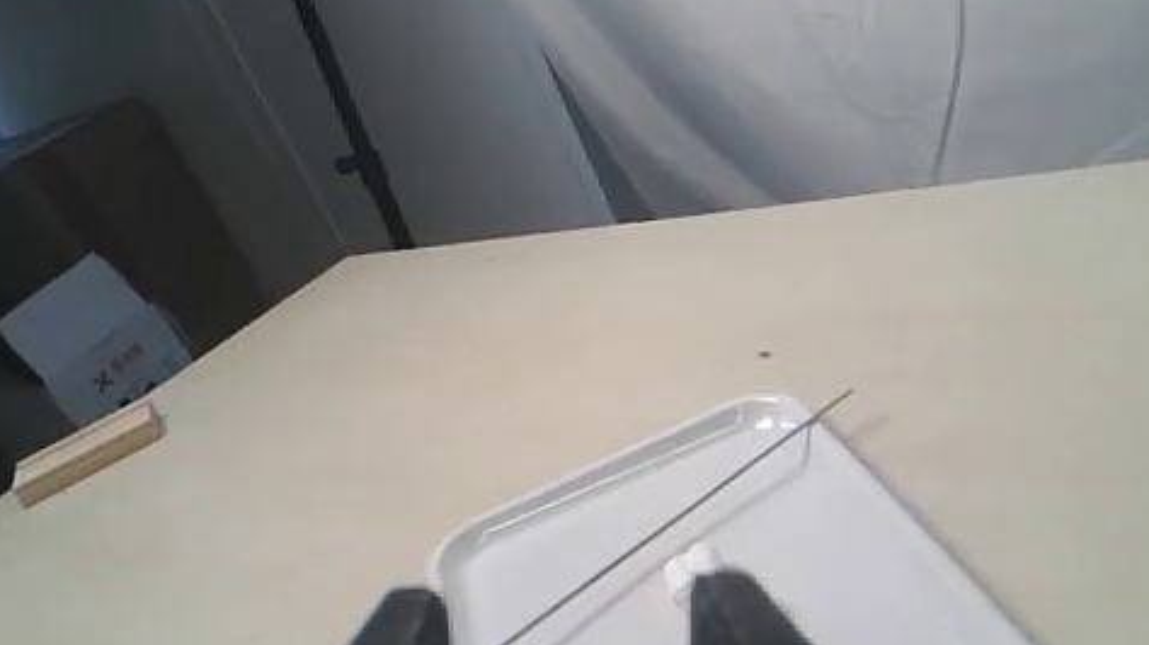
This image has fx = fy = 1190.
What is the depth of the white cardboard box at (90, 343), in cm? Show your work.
Actual size ~ 19.6 cm
Endpoints: (42, 380), (147, 301)
Apparent size = sqrt((147 - 42)**2 + (380 - 301)**2) = 131 px
Depth = focal length * actual size / apparent size = 1190 * 19.6 / 131 = 178.0 cm
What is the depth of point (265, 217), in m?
2.011
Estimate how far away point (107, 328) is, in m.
1.814
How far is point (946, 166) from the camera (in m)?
0.909
